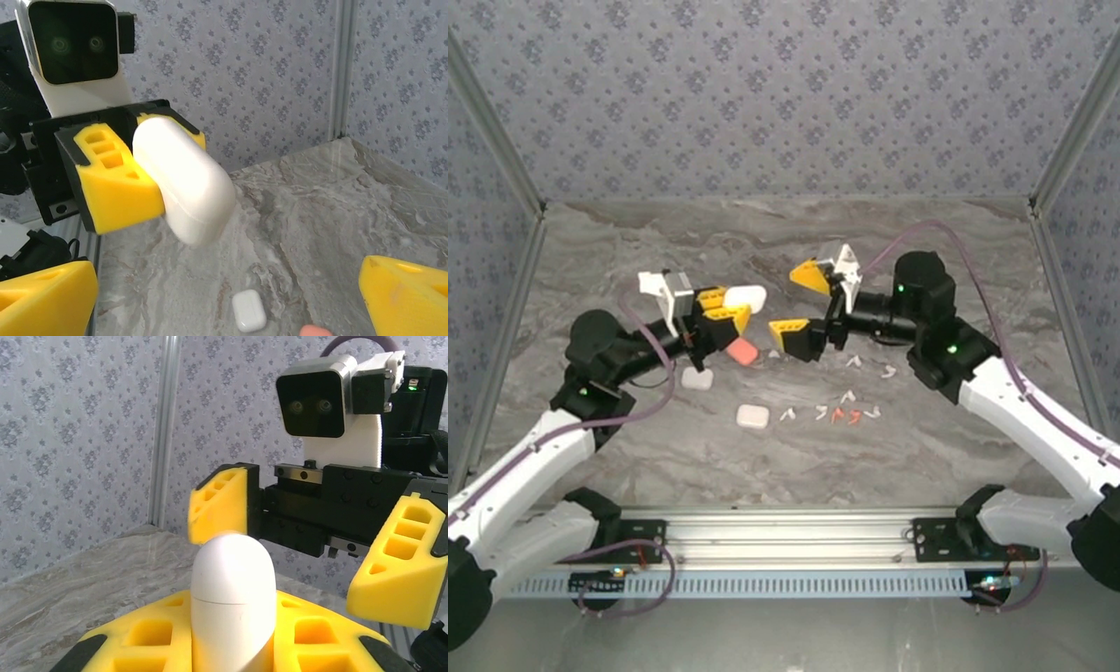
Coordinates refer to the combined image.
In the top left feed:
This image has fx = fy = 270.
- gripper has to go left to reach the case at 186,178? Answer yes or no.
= yes
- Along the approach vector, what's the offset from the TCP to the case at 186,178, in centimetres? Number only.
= 2.3
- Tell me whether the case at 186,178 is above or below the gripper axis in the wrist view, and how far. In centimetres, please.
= 2.4 up
